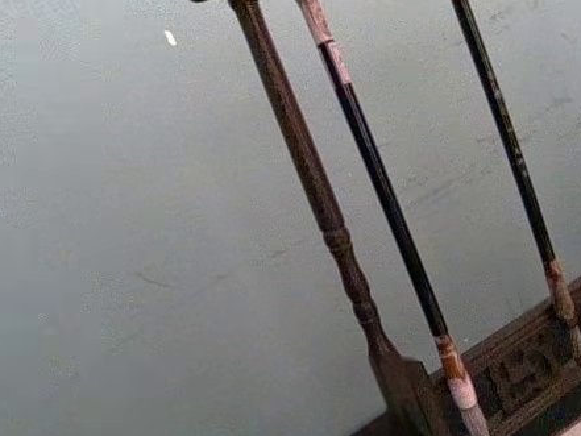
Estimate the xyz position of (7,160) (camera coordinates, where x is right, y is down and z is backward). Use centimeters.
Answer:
(-18.6, -3.8, -36.0)

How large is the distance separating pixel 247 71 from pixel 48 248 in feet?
0.619

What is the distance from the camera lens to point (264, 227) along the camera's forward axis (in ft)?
1.348

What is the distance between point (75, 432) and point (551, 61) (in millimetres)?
508

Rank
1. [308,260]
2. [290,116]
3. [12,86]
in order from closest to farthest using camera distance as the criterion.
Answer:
[290,116], [12,86], [308,260]

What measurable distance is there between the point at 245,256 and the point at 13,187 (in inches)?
6.47

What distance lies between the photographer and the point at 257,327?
41.8 centimetres

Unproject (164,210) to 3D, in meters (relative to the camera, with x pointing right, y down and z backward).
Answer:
(-0.092, -0.005, -0.390)

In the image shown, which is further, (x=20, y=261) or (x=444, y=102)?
(x=444, y=102)

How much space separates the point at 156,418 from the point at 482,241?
31.7 centimetres

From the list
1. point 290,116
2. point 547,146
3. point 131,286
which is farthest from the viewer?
point 547,146

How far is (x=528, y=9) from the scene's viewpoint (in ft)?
1.484

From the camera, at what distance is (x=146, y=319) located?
0.395 meters

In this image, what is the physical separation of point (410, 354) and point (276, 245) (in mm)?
161

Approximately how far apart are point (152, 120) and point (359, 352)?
0.250m

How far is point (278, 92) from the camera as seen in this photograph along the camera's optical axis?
0.240 m

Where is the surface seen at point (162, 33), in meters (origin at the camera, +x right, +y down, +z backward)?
(-0.088, -0.128, -0.377)

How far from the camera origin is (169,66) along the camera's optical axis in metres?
0.380

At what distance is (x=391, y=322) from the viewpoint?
448mm

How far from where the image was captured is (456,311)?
46.4cm

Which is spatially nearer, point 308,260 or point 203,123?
point 203,123

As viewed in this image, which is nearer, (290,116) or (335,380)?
(290,116)

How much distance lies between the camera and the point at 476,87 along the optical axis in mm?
446
